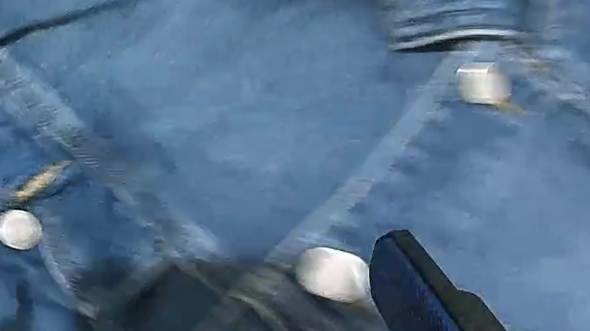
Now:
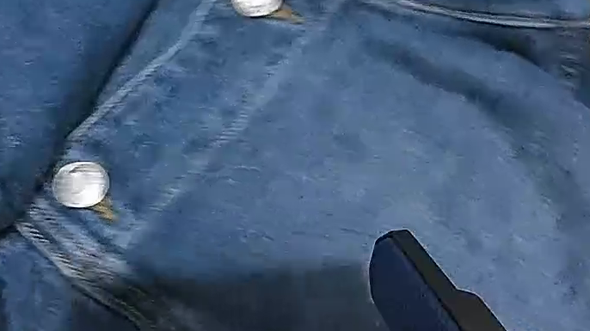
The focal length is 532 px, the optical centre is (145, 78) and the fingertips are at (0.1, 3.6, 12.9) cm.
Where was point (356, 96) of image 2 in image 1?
[564, 198]
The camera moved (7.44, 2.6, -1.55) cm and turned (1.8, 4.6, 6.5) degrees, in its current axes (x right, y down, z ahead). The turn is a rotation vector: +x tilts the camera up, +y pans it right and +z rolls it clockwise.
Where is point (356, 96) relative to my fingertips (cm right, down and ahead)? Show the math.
Same point in image 1: (564, 198)
Lens distortion: too large to triangulate
Depth ≈ 17.1 cm
Right of the camera ≈ 7.2 cm
Down from the camera ≈ 0.6 cm
Offset = (right, down, depth) − fingertips = (7.2, 0.6, 17.1) − (0.1, 3.6, 12.9) = (7.1, -3.0, 4.2) cm
Between the fingers? no
